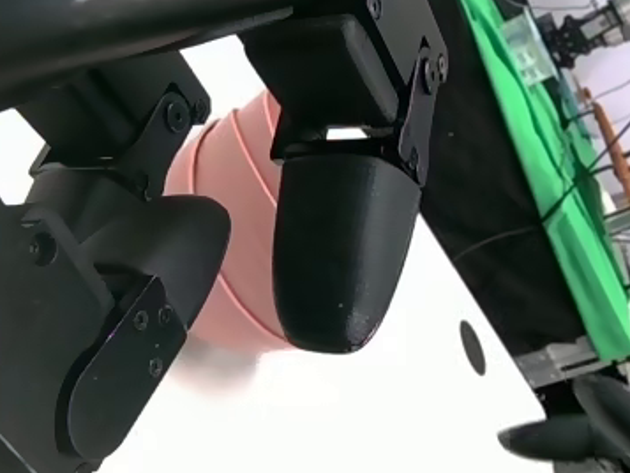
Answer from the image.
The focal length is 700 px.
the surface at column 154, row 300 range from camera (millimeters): 120
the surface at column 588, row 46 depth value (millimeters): 1424
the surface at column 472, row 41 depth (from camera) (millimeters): 979
